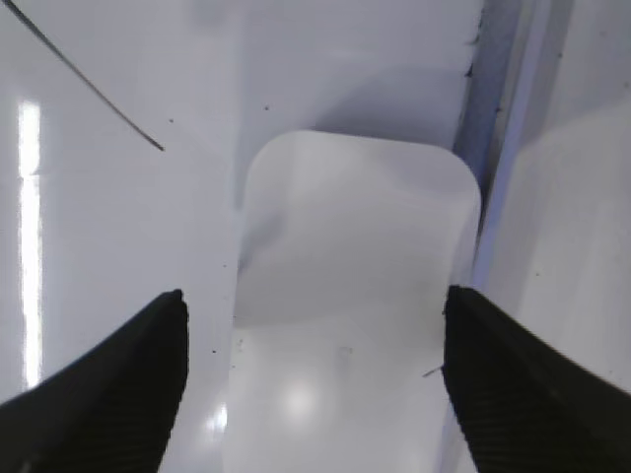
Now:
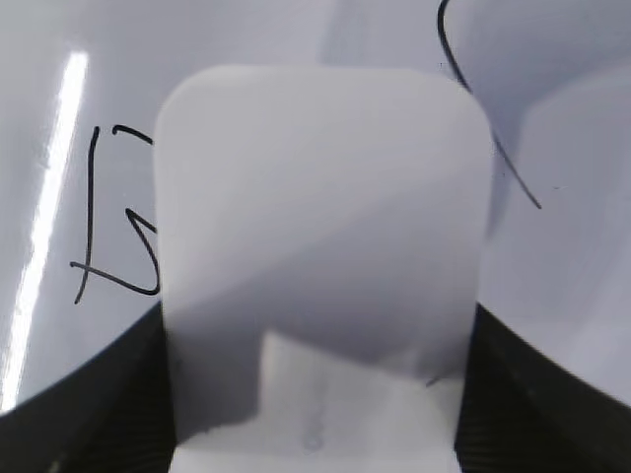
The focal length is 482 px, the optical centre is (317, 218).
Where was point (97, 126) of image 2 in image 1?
out of view
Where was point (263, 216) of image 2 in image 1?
out of view
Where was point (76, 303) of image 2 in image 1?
out of view
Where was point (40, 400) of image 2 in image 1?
on the gripper
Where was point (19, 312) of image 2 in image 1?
out of view
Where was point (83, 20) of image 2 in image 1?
out of view
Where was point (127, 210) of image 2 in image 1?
out of view
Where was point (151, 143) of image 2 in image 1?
out of view
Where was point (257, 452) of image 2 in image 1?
out of view
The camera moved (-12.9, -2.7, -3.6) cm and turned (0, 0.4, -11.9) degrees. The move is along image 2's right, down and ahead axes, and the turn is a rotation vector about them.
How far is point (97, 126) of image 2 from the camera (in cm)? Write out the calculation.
In image 1: out of view, so can't triangulate
Estimated depth ~ 20.0 cm
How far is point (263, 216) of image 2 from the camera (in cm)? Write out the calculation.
In image 1: out of view, so can't triangulate
Estimated depth ~ 8.7 cm
